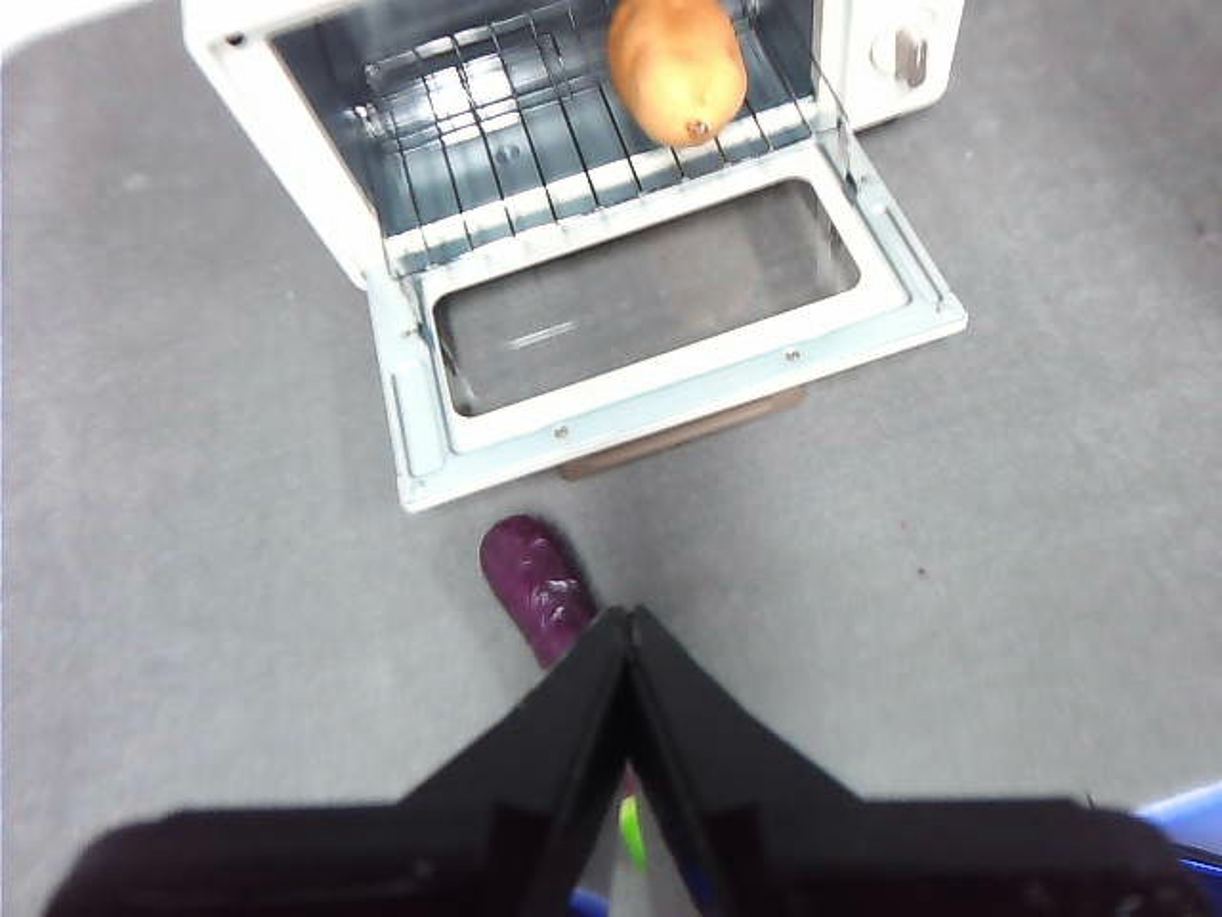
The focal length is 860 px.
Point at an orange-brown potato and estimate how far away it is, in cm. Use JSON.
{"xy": [673, 48], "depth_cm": 44.8}
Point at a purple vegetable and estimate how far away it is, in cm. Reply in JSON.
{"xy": [527, 564], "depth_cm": 41.4}
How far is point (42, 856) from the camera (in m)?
0.437
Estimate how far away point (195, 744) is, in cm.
44.8
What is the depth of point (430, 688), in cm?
43.9
